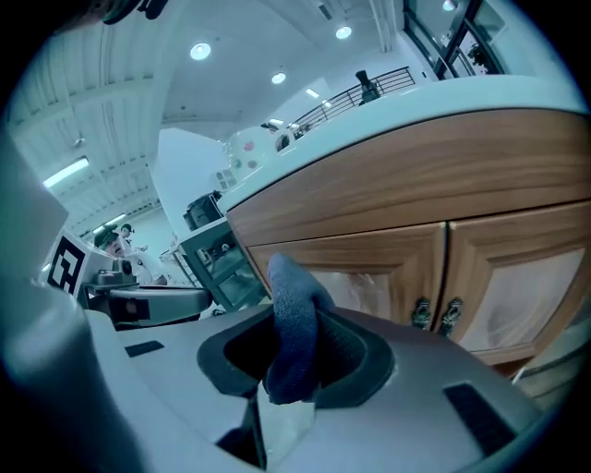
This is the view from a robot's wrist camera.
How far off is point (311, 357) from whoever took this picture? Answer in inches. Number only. 3.1
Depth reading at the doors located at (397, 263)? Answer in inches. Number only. 4.4
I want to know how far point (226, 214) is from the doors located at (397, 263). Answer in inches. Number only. 10.2
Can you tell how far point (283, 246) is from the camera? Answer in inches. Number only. 7.4
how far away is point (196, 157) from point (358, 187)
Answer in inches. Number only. 163.5
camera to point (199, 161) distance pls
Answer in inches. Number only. 111.2
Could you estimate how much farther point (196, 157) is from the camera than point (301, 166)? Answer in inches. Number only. 104.2
